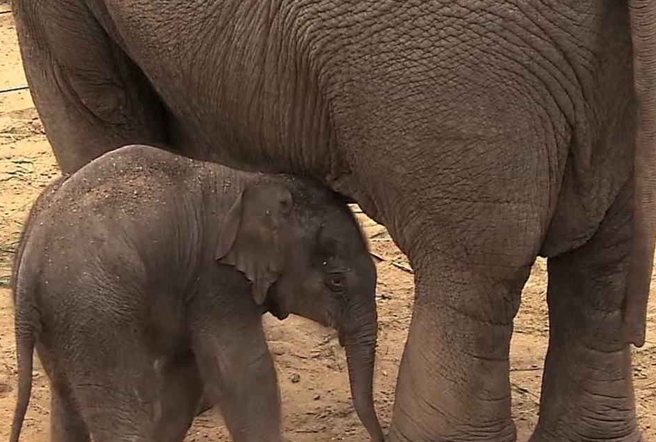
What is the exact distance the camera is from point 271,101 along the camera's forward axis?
6.99 metres

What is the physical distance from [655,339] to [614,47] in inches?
140

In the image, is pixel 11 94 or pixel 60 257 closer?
pixel 60 257

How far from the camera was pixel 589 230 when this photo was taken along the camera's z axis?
22.8ft

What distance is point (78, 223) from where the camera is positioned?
6924mm

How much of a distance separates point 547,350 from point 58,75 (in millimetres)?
1618

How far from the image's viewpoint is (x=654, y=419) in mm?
8723

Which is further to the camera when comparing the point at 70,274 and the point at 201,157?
the point at 201,157

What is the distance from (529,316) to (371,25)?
414 centimetres

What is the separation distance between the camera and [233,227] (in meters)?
7.12

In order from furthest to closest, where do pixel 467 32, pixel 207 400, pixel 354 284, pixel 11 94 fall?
1. pixel 11 94
2. pixel 207 400
3. pixel 354 284
4. pixel 467 32

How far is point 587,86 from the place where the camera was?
21.0 ft

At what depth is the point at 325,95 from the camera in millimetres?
6678

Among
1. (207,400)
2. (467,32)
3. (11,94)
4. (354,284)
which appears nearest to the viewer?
(467,32)

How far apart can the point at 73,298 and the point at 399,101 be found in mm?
962

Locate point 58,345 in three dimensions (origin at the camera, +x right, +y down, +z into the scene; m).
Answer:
(-0.63, 0.29, 6.98)

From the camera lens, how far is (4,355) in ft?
31.1

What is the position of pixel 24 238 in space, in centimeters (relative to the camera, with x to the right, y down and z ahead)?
(-73, 4, 716)

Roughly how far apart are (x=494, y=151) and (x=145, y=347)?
3.96 ft

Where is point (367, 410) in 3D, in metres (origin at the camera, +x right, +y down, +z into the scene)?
(0.10, 0.48, 7.54)

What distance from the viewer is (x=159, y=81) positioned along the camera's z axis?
25.1 feet

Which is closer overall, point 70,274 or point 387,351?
point 70,274

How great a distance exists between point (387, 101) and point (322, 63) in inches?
8.2
